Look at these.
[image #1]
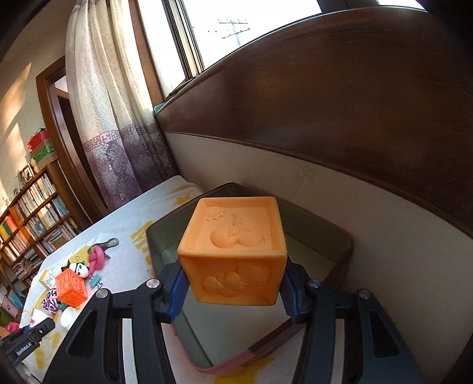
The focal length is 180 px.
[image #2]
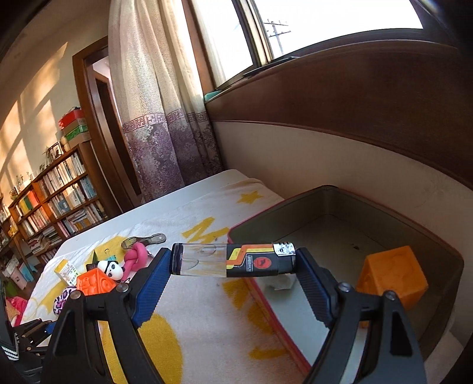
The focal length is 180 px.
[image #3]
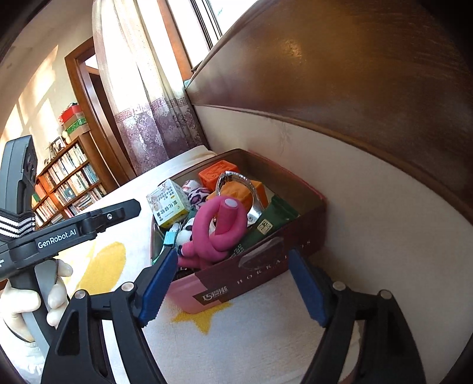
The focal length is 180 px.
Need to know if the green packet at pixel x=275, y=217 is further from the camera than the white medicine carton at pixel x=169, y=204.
No

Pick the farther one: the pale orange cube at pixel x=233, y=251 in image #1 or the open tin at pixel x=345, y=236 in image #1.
I think the open tin.

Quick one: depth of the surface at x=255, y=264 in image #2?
Around 107 mm.

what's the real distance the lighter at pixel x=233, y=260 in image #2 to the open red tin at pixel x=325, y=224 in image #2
My estimate is 203 mm.

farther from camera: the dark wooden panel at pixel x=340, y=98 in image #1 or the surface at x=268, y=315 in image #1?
Probably the surface at x=268, y=315 in image #1.

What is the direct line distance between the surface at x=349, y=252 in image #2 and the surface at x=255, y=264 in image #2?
The distance is about 166 mm.

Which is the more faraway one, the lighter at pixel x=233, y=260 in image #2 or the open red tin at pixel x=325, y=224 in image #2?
Farther: the open red tin

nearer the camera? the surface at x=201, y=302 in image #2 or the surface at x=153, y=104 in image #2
The surface at x=201, y=302 in image #2 is closer.

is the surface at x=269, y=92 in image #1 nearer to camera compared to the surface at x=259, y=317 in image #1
Yes

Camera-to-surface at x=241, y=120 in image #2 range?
The surface at x=241, y=120 in image #2 sits about 501 mm away.

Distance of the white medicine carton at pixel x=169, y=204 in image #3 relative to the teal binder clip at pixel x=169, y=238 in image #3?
Roughly 56 mm in a straight line.

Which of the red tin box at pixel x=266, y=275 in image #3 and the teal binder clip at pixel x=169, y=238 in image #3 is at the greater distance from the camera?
I'd go with the teal binder clip.

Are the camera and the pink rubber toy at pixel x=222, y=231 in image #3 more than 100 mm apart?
Yes

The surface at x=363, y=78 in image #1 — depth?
It's about 63 mm away.

